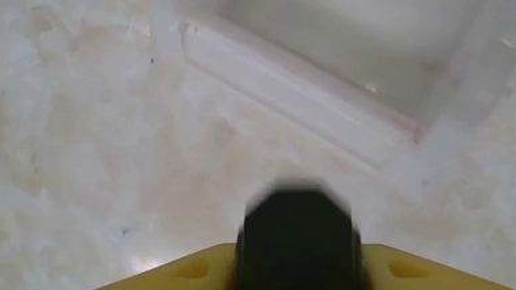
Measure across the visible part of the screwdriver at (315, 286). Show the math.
Actual size ≈ 2.0 cm
Edges: (233, 286), (365, 286)
Size in the image = 365 - 233 = 132 px
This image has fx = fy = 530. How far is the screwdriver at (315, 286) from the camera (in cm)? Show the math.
Depth = focal length · actual size / size in the image = 530 · 2.0 / 132 = 8.0 cm
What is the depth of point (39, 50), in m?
0.264
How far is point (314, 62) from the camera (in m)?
0.237
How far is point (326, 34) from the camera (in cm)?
23.6
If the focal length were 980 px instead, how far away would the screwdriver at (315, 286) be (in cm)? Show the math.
Depth = focal length · actual size / size in the image = 980 · 2.0 / 132 = 14.8 cm
